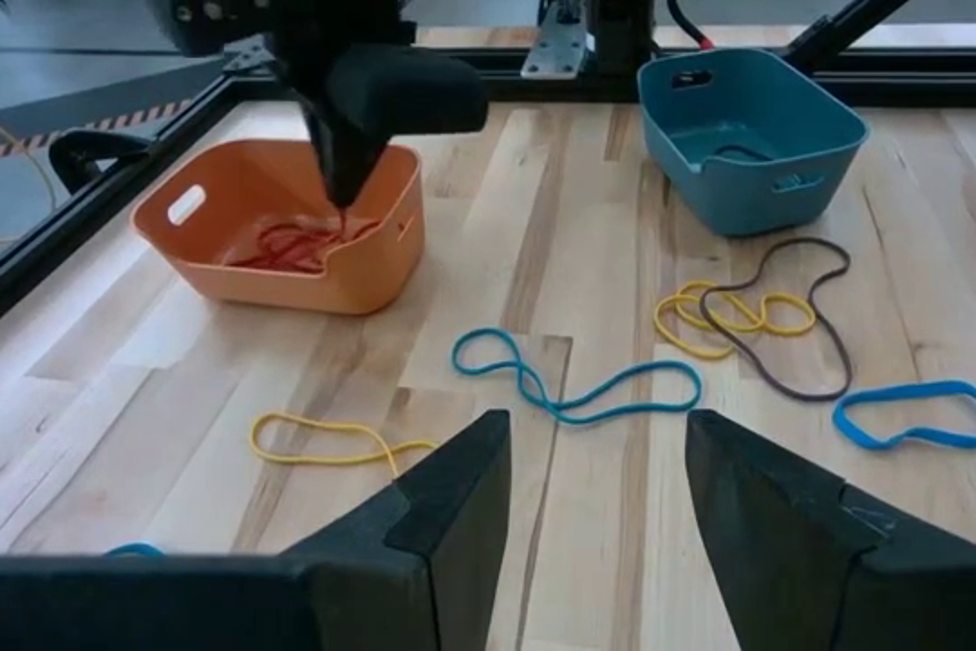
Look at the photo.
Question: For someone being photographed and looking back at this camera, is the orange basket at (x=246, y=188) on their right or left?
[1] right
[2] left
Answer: 1

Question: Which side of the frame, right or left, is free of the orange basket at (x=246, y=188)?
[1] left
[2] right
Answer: 2

